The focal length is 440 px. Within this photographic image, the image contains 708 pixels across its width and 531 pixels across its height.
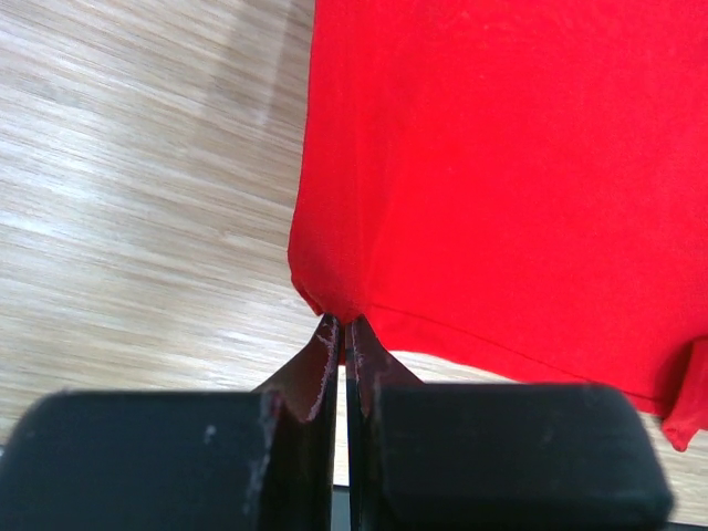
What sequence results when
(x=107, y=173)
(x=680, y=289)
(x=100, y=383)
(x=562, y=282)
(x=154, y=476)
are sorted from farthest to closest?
1. (x=680, y=289)
2. (x=562, y=282)
3. (x=100, y=383)
4. (x=107, y=173)
5. (x=154, y=476)

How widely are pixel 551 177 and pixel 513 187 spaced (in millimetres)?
20

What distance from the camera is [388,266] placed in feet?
0.673

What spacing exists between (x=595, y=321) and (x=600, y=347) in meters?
0.019

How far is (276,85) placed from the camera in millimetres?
171

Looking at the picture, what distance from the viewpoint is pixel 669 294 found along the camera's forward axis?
25.6 centimetres

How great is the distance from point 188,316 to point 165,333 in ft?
0.041

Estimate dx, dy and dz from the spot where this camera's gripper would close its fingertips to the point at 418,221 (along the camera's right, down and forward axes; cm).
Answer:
(3.3, -4.0, 5.2)

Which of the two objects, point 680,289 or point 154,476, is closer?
point 154,476

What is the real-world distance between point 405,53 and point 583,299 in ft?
0.543

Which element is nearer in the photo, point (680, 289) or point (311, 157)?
point (311, 157)

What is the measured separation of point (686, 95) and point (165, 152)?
0.788 ft

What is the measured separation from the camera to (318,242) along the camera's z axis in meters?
0.186

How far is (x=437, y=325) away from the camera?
0.225m

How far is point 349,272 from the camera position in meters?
0.193

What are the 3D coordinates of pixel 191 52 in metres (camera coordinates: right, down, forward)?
(-0.061, -0.080, 0.161)

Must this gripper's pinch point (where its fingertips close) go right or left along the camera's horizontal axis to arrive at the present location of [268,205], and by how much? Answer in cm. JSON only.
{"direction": "left", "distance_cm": 3.3}

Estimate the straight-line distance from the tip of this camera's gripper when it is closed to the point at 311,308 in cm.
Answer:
5.7

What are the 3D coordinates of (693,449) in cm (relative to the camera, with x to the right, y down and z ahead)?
(24.0, 12.9, 30.6)

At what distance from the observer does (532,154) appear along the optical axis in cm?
20.3

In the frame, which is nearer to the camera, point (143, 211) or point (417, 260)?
point (143, 211)

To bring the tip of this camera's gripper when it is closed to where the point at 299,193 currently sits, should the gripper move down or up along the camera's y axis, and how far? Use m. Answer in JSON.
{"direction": "up", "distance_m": 0.050}

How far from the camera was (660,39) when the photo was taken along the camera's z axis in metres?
0.193

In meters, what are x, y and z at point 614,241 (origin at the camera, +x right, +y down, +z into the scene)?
(0.141, -0.014, 0.234)

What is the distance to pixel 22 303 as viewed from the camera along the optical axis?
0.172 meters

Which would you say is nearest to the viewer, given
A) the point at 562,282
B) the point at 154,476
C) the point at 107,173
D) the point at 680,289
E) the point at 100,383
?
the point at 154,476

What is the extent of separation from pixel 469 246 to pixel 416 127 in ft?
0.210
